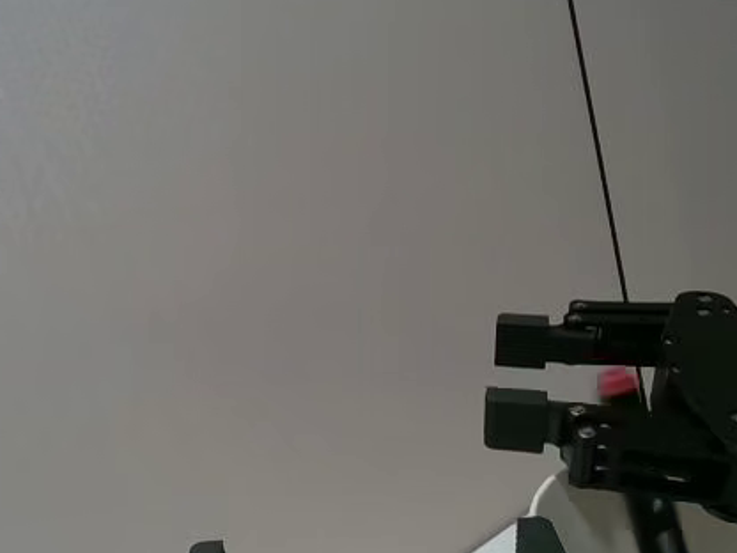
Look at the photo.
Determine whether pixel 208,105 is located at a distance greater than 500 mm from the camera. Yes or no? No.
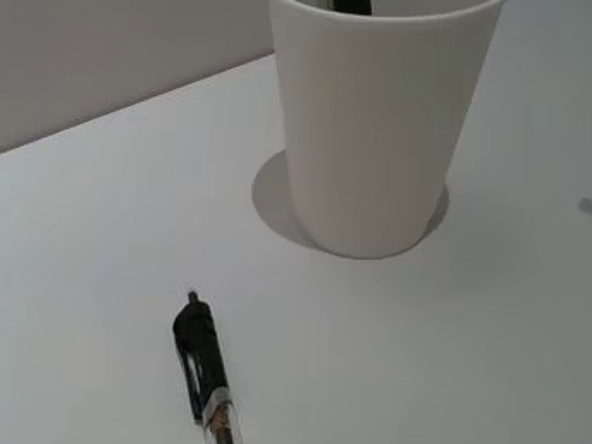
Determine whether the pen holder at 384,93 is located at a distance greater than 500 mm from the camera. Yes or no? No.
